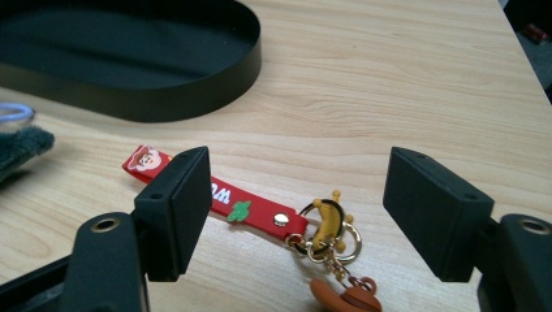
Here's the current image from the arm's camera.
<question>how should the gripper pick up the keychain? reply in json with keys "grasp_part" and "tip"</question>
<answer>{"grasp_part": "the flat strap", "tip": "close gently across its narrow width and lift slowly so the dangling charms don't snag"}</answer>
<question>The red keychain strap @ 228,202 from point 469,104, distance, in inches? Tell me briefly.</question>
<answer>It comes to 7.8 inches.</answer>
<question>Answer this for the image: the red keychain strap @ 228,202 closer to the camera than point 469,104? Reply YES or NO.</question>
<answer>YES.</answer>
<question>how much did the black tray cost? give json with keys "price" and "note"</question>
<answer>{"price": null, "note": "can't tell the price from a photo"}</answer>
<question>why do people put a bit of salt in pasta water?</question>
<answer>it seasons the pasta while it cooks.</answer>
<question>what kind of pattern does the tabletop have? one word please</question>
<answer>woodgrain</answer>
